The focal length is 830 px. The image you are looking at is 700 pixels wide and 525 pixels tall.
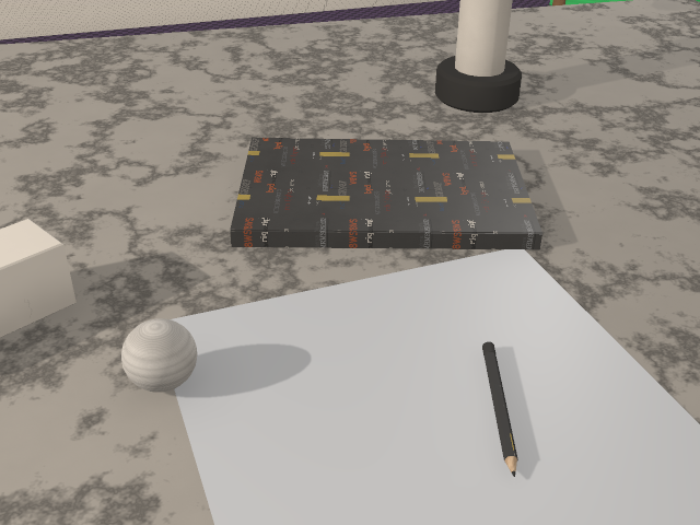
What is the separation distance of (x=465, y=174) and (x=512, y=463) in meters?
0.334

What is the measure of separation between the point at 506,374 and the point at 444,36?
0.678 metres

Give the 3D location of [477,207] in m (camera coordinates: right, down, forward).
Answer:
(0.106, -0.046, 0.686)

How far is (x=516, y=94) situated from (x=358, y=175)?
26.4 centimetres

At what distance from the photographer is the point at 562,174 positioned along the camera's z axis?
77.1 centimetres

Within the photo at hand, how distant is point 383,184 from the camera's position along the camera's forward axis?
28.24 inches

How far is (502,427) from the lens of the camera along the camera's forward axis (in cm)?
48.4

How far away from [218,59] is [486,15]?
0.342 metres

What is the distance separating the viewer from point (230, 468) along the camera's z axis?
0.468 metres

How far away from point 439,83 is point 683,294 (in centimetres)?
39.6

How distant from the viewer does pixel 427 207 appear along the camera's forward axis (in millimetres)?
685

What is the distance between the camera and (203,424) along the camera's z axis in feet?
1.628

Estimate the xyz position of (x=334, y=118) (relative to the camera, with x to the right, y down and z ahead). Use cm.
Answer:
(-1.7, -15.1, 87.0)

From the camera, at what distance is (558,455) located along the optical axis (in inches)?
18.71

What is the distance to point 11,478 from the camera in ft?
1.518

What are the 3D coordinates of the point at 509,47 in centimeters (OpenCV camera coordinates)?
(20.7, -28.0, 106.7)

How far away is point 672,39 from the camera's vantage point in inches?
43.58

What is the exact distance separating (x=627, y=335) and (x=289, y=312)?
238 millimetres
